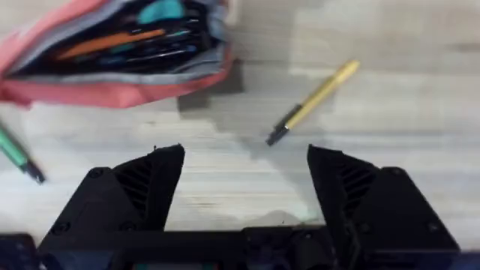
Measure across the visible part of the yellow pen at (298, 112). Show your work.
Physical span ~ 14.5 cm
Edge pixels: (266, 141), (357, 61)
Apparent span = sqrt((357 - 266)**2 + (141 - 61)**2) = 121 px
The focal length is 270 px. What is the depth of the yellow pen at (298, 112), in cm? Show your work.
Depth = focal length * physical span / apparent span = 270 * 14.5 / 121 = 32.4 cm
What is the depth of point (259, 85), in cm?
32.7
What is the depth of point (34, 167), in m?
0.342
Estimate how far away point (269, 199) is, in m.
0.400
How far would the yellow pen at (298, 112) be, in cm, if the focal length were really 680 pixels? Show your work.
Depth = focal length * physical span / apparent span = 680 * 14.5 / 121 = 81.5 cm
